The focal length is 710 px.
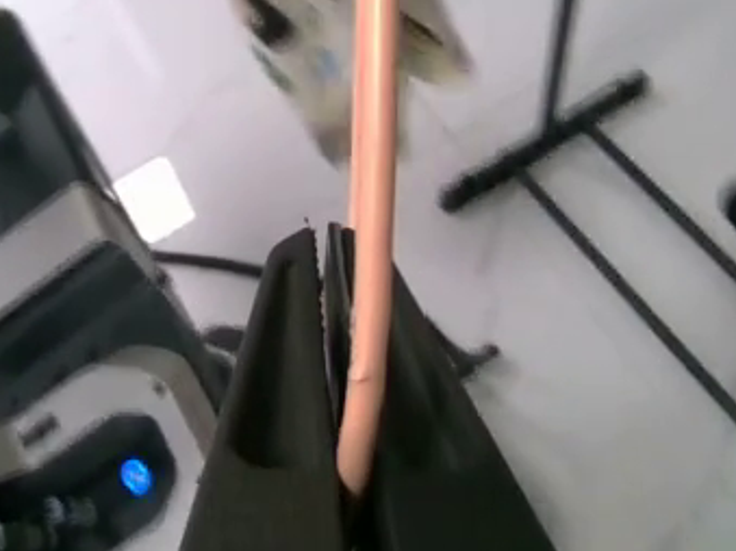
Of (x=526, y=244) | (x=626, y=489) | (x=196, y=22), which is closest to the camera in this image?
(x=626, y=489)

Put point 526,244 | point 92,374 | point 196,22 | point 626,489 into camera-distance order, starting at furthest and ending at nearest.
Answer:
point 196,22 → point 526,244 → point 626,489 → point 92,374

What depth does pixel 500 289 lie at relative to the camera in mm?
1170

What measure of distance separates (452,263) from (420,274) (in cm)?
5.6

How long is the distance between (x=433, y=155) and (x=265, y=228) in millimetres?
326

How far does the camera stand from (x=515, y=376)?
3.648 ft

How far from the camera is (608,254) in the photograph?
3.851ft

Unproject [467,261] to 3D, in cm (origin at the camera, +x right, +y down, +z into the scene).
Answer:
(15.9, -2.4, 119.6)

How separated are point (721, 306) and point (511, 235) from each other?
0.32m

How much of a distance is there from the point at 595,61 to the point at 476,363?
64.4cm

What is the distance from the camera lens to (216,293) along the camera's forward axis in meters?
1.22

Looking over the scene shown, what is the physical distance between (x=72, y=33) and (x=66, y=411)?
1.39 m

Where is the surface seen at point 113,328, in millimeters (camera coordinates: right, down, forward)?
(-164, 34, 438)

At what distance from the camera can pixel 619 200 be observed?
47.60 inches

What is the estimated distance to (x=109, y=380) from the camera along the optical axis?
40.6 cm

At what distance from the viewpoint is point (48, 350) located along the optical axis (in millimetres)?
443

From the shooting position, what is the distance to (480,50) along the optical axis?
1.36m

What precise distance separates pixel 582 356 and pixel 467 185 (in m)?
0.33

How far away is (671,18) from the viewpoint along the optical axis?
4.368ft

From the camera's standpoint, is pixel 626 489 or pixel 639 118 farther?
pixel 639 118

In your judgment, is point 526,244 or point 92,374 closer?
point 92,374

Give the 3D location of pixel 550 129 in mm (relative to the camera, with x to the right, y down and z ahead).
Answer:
(295, -243, 1213)

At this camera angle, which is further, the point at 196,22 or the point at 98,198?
the point at 196,22
